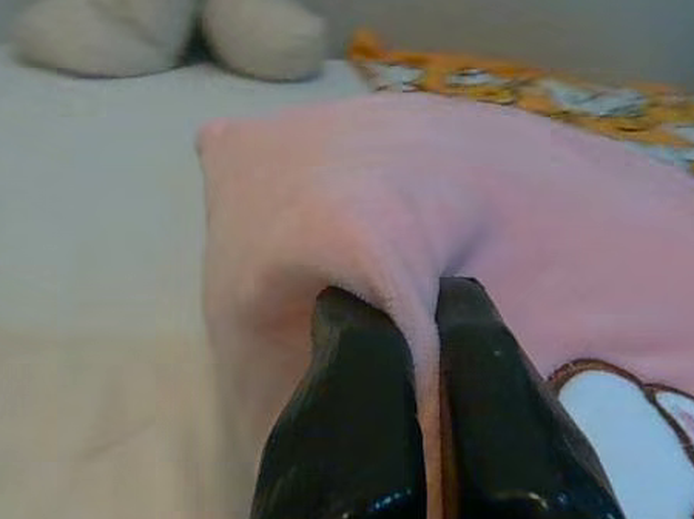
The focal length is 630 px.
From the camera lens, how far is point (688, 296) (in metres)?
0.150

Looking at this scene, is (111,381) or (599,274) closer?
(599,274)

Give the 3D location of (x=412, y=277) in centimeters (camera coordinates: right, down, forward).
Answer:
(0.9, 0.2, 8.3)

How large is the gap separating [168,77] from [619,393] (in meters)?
0.967

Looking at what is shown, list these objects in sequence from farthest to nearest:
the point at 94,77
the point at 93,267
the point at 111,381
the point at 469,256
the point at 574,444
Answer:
1. the point at 94,77
2. the point at 93,267
3. the point at 111,381
4. the point at 469,256
5. the point at 574,444

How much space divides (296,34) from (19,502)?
82.2cm

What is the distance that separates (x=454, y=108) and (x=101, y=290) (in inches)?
14.99

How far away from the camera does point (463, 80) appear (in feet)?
3.716

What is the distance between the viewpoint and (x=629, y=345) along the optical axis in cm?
13.3

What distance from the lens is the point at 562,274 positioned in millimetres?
143

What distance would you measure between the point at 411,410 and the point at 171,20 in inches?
40.51

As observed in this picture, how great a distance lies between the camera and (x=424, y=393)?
0.241 feet

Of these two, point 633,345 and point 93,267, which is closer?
point 633,345

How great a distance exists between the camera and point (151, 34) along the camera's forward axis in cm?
96.9

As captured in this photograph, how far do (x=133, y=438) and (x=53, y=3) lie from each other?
2.635ft

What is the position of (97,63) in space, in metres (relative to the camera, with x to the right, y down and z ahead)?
(-0.370, -0.290, 0.929)

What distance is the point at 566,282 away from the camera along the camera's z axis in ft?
0.464

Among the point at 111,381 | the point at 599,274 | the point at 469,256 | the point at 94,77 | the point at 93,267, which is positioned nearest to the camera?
the point at 469,256

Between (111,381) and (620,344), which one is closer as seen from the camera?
(620,344)

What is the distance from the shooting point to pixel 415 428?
0.219 feet

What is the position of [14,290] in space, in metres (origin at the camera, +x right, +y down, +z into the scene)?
(-0.256, 0.024, 0.489)

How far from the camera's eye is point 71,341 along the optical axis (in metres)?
0.448

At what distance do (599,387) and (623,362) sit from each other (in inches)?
0.46
